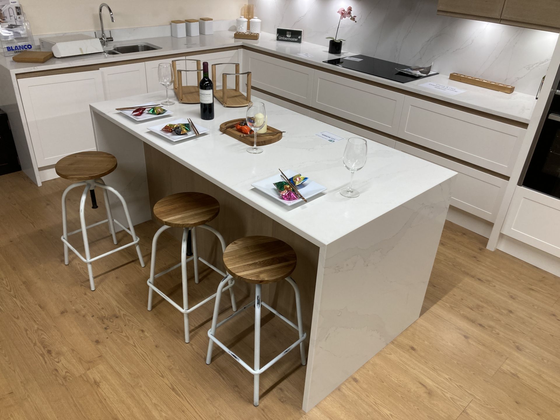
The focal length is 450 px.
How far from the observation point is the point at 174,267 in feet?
8.70

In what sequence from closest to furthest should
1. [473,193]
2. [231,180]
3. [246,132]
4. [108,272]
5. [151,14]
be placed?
1. [231,180]
2. [246,132]
3. [108,272]
4. [473,193]
5. [151,14]

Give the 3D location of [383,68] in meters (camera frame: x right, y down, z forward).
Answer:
(0.93, -1.26, 4.08)

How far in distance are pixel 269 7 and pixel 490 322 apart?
4.31 m

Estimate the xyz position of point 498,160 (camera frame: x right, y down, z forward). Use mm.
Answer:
(1555, -349, 3230)

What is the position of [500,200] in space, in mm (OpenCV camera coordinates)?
(1601, -71, 3299)

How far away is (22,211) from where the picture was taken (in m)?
3.49

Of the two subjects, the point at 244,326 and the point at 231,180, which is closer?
the point at 231,180

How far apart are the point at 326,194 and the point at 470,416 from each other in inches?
48.7

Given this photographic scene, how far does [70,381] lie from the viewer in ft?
7.07

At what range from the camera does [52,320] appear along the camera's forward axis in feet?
8.19

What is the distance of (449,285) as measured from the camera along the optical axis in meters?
2.96

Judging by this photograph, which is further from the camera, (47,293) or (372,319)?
(47,293)

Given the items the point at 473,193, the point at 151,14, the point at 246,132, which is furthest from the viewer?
the point at 151,14

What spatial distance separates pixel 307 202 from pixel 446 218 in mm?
2275

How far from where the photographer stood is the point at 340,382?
221cm

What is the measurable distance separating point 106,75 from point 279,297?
2626 millimetres

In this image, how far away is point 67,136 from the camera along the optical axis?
12.8 ft

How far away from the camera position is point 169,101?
2.87 meters

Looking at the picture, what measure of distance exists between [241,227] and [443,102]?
1888 mm

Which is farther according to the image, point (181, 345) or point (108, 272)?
point (108, 272)

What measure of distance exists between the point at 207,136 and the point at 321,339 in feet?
4.05

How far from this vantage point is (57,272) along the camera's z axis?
2.86 metres
